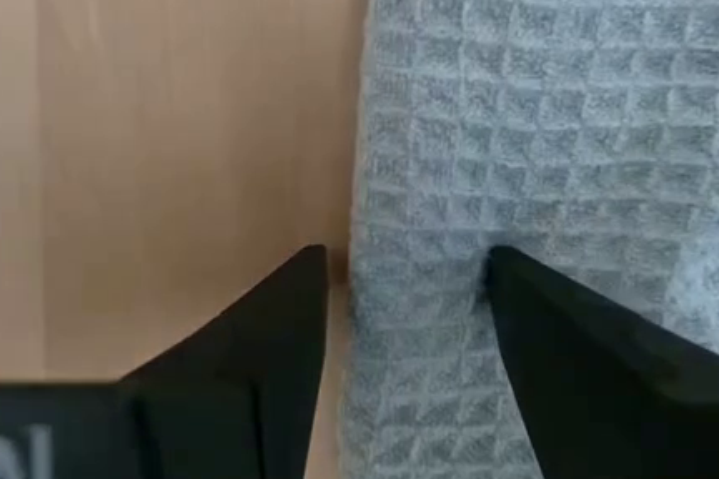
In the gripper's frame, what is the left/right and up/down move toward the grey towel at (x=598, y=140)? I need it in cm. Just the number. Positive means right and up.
[3.7, 2.9]
